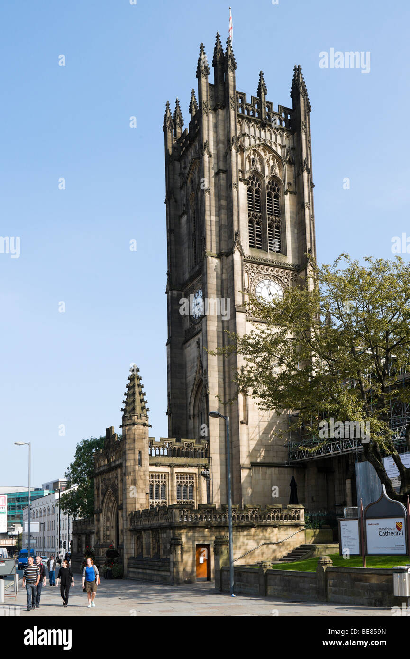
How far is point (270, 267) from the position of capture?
59500mm

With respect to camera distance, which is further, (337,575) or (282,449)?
(282,449)

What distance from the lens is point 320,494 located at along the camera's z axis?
53375mm

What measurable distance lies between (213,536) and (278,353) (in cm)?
1224

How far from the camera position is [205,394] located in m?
55.5

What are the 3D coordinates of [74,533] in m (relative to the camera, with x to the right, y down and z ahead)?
(-11.87, 18.51, 63.59)

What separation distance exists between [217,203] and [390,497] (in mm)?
35274

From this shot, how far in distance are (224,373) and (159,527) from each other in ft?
56.2

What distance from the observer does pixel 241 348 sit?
34.1 m

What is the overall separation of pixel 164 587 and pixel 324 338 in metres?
15.1

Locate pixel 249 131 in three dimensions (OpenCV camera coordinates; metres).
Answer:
(3.97, -17.65, 62.53)

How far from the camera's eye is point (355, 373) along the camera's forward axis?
29578 millimetres

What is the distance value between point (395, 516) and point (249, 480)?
1065 inches

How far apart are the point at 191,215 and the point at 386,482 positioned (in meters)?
41.3

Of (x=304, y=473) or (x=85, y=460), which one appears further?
(x=85, y=460)

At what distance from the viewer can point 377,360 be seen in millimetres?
29469

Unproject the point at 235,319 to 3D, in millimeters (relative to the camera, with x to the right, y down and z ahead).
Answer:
(2363, -782, 53781)

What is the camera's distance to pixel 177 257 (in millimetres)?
65875

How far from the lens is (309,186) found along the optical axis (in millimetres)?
63469

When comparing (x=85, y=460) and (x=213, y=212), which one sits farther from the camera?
(x=85, y=460)

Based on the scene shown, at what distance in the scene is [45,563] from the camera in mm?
66500
